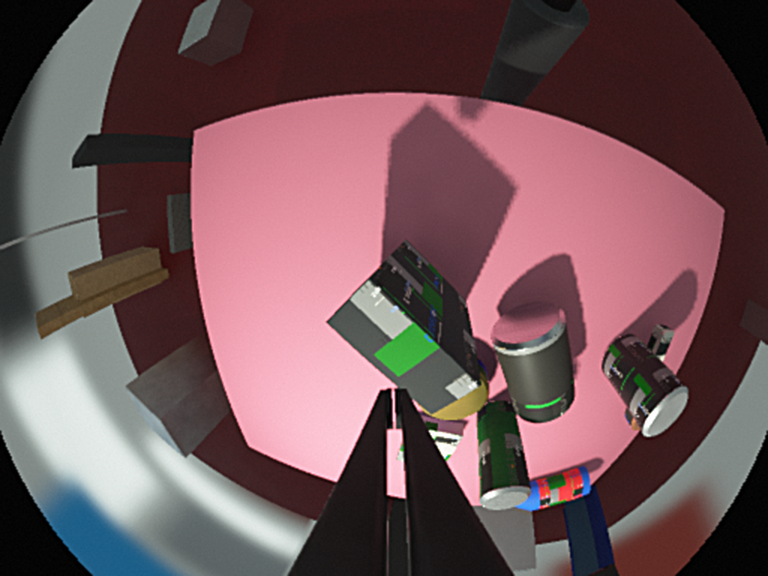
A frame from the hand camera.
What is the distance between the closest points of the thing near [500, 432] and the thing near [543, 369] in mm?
17
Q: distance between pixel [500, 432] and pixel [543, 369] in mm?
102
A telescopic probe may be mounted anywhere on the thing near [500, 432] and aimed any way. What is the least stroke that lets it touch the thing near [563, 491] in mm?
195
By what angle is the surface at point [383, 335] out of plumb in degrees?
90
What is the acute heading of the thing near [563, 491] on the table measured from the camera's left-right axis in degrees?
20
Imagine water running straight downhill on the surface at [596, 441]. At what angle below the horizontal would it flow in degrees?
0
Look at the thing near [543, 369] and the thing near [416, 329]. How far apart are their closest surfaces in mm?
30
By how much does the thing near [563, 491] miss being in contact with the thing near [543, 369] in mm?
252
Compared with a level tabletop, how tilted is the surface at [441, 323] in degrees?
90
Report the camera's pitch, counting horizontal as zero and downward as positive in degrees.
67
